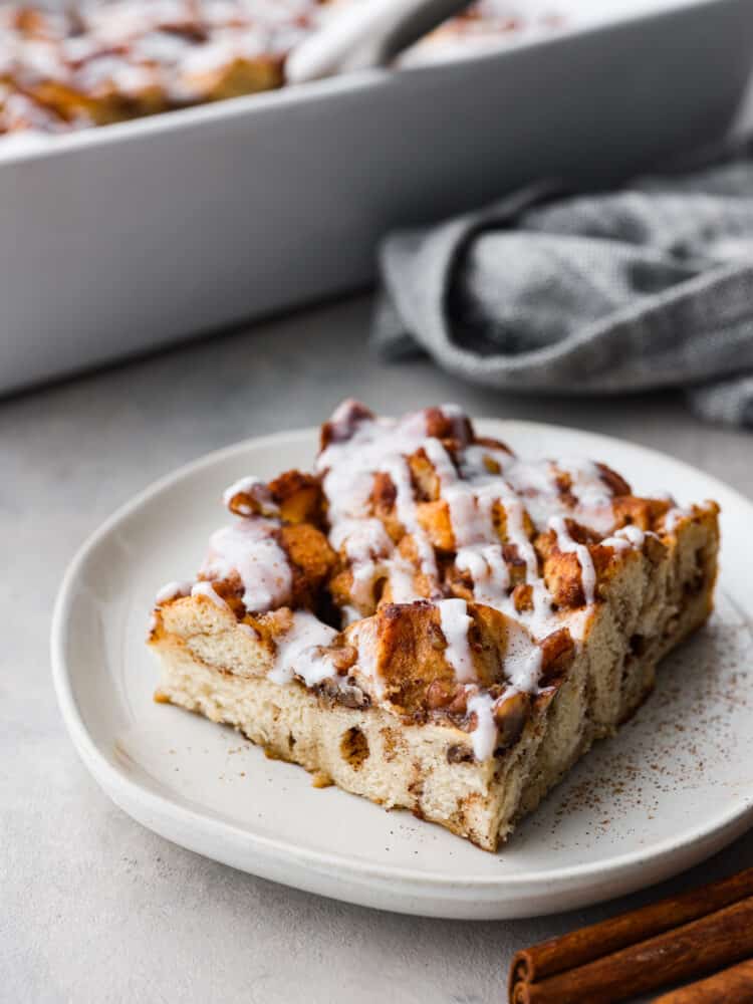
### width of the slice of french toast bake at (435,613) in centimeters?
9.0

